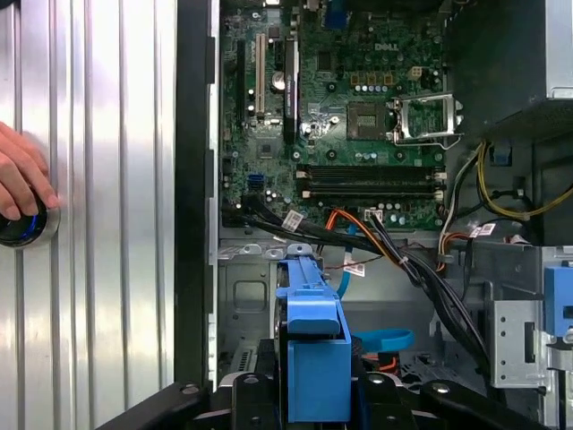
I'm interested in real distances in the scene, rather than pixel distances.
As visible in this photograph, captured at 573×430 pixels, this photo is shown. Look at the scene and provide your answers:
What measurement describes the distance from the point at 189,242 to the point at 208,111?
86mm

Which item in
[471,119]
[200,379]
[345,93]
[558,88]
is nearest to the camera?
[200,379]

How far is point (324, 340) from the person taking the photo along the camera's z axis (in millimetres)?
114

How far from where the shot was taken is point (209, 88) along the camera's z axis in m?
0.235

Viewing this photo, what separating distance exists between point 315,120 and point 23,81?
0.336 metres

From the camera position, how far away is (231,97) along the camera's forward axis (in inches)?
15.22

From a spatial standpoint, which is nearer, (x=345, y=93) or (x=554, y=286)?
(x=554, y=286)

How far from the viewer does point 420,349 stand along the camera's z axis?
1.320ft

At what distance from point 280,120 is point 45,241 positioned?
295mm

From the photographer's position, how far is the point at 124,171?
403 mm

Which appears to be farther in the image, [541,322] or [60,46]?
[60,46]

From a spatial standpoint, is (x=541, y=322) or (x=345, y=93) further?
(x=345, y=93)

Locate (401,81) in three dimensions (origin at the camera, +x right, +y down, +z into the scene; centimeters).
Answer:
(12.9, -15.1, 39.0)

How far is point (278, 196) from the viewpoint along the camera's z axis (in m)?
0.384

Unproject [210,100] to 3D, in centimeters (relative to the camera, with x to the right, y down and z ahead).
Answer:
(-4.9, -7.8, 23.6)

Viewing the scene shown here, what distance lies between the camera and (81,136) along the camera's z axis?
40.1 cm

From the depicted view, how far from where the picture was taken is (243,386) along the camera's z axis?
0.346ft

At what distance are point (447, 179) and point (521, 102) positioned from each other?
130 mm

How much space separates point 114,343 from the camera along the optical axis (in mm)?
399

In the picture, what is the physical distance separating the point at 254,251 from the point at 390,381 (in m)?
0.146

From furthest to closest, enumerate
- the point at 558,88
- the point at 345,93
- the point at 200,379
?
1. the point at 345,93
2. the point at 558,88
3. the point at 200,379

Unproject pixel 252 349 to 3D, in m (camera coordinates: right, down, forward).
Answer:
(-0.035, 0.141, 0.383)

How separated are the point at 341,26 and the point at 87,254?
0.382 m
